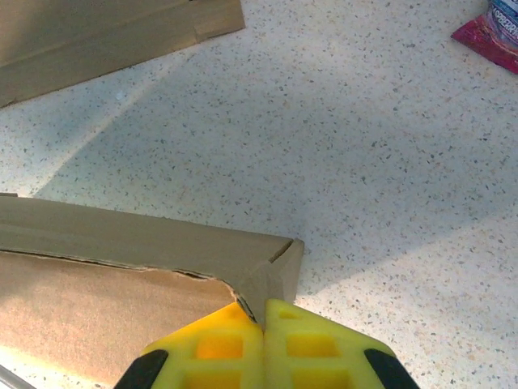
To centre the cardboard at 58,44, which direction would be counterproductive to pan, right or left?

right

A stop to keep the red snack packet at 490,34 from being shoved away by the gripper should go on which side of the red snack packet at 490,34, left or right, in the camera's view?

right

